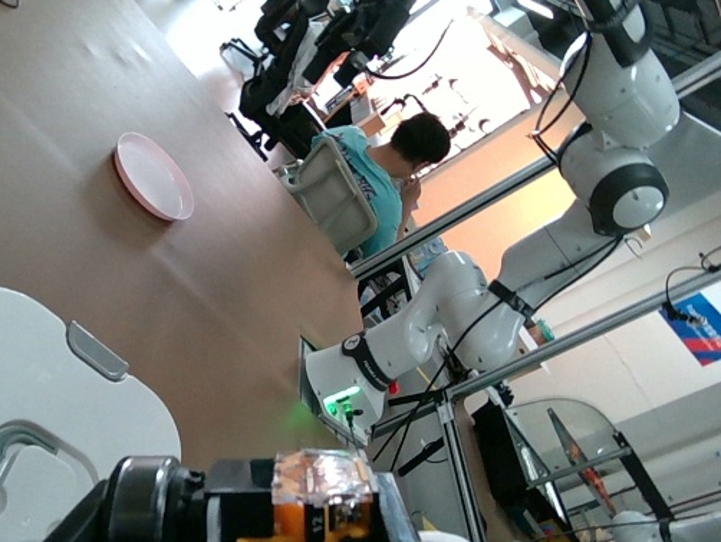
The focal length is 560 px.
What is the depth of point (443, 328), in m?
1.109
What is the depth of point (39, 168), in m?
0.789
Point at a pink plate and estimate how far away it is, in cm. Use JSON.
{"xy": [151, 176], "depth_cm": 103.9}
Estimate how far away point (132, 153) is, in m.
1.017
